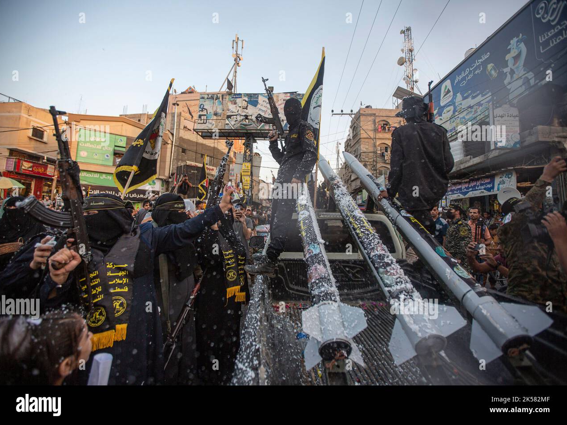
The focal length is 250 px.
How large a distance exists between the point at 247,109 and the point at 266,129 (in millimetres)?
1990

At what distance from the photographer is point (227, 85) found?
71.8 ft

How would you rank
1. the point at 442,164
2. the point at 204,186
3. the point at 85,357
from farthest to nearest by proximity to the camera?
1. the point at 204,186
2. the point at 442,164
3. the point at 85,357

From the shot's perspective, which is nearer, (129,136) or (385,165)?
(129,136)

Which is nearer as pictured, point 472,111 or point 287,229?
point 287,229

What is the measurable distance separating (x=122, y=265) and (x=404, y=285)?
205 centimetres

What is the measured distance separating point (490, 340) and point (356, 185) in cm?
3310

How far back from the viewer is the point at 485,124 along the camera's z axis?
9.45 meters

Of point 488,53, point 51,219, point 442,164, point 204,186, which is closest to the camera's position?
point 51,219

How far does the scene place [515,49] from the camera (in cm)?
739

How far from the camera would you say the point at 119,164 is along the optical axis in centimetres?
276

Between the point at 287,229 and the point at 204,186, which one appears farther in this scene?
the point at 204,186

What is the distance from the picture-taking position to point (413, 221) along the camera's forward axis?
8.99 ft

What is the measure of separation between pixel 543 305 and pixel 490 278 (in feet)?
10.9

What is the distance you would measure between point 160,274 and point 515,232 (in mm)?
2887

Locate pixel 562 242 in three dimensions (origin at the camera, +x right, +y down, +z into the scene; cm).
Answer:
(158, 17, 139)

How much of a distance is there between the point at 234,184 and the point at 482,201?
10.6 m

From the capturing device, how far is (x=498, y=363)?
158cm

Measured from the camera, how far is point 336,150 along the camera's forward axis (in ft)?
122

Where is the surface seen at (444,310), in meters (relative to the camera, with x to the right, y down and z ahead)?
(1.32, 0.80, 2.02)

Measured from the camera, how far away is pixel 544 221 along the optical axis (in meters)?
1.47

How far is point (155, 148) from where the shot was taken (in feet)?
9.72

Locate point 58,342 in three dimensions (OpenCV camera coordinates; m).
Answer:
(-0.86, 0.50, 0.93)
